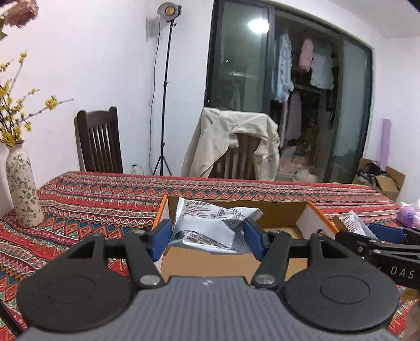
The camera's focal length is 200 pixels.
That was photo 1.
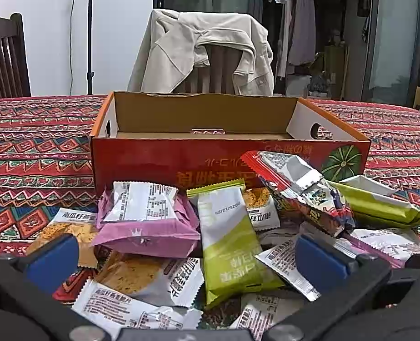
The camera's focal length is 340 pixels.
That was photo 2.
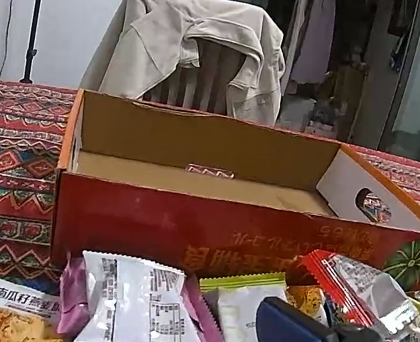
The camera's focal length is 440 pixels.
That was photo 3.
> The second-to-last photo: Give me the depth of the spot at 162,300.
About 0.7 ft
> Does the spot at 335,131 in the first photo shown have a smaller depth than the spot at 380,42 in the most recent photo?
Yes
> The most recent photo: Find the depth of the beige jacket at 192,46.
About 4.2 ft
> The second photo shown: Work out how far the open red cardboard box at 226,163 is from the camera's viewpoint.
About 1.2 ft
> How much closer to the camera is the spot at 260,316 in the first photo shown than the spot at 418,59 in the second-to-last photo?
7.9 ft
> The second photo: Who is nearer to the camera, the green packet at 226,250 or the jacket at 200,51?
The green packet
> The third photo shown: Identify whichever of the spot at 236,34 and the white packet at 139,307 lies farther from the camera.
The spot at 236,34
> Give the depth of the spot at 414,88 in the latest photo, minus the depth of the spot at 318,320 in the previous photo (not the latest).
8.3 ft
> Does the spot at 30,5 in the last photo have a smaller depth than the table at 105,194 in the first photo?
No
